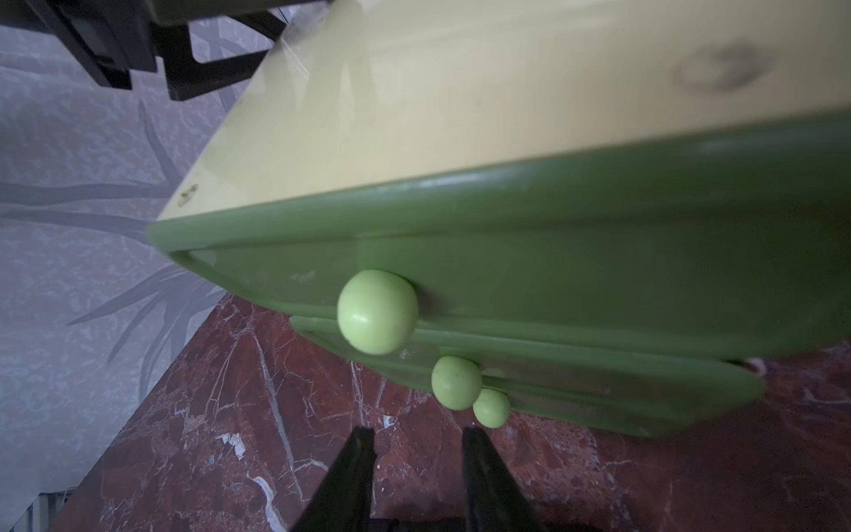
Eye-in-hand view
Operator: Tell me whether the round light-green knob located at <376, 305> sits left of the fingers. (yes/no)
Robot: Yes
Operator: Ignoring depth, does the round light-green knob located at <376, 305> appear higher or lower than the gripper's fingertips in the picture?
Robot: Higher
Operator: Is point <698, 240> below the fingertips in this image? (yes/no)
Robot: No
